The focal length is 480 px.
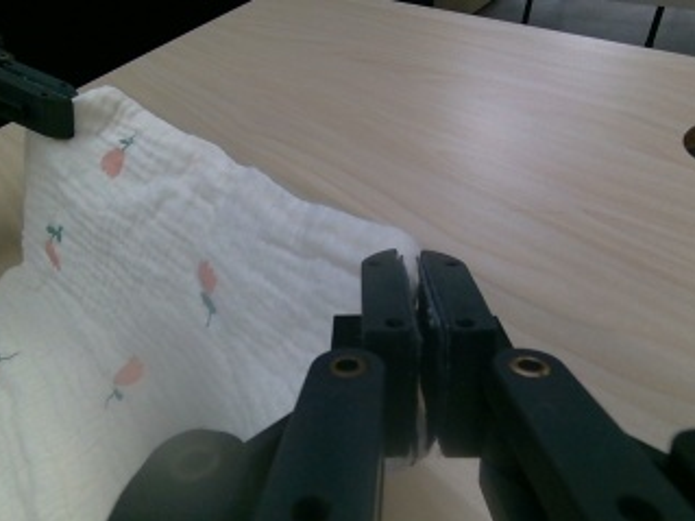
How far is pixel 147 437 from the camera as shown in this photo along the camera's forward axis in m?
0.21

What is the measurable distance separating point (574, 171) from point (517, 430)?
0.805 ft

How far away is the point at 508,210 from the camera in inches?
10.18

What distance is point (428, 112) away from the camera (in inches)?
13.44

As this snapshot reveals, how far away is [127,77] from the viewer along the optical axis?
1.707ft

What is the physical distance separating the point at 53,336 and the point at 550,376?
0.904 feet

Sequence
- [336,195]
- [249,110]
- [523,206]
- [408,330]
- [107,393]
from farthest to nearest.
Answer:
[249,110] → [336,195] → [523,206] → [107,393] → [408,330]

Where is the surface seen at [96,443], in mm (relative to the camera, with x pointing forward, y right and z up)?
(213, -111, -81)

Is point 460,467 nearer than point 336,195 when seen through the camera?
Yes

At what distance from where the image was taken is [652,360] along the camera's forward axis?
0.18 m

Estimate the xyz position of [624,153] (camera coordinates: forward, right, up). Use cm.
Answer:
(26.8, 16.1, 6.2)

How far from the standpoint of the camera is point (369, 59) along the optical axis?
1.374ft

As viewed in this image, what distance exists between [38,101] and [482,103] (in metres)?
0.27

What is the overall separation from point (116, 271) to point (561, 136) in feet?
0.89

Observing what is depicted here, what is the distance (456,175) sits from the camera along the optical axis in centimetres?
28.8

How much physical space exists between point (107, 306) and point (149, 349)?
0.04 m

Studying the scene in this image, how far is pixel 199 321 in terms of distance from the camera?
221 millimetres

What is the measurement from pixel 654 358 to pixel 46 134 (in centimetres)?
30.7

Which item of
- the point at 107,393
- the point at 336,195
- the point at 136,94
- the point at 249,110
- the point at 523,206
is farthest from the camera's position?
the point at 136,94

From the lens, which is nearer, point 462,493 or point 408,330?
point 408,330

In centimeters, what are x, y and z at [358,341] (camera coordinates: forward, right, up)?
(8.3, 0.2, -1.4)

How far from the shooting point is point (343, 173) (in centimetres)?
31.5
